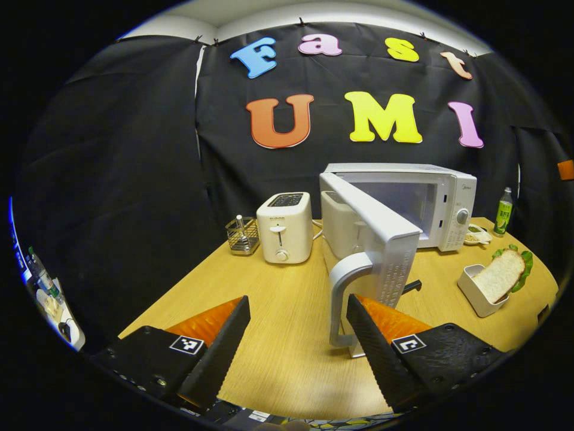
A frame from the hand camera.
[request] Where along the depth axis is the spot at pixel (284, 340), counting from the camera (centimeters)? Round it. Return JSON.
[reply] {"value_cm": 25}
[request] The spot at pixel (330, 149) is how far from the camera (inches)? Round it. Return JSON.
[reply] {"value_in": 31}
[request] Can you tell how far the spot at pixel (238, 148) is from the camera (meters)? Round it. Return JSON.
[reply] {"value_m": 0.82}
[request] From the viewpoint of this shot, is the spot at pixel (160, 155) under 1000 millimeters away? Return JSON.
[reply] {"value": true}
